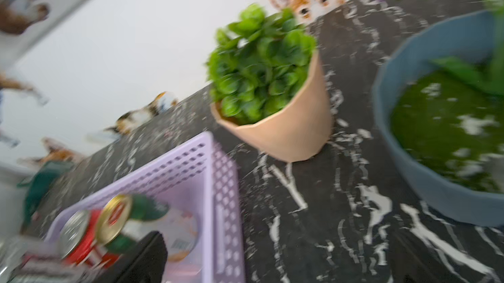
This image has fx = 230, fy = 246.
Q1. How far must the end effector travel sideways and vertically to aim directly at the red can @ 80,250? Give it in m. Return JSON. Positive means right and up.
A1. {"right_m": -0.240, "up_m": -0.175}

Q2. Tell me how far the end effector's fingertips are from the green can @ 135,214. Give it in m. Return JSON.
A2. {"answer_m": 0.243}

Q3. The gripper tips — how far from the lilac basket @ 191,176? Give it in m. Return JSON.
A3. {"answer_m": 0.324}

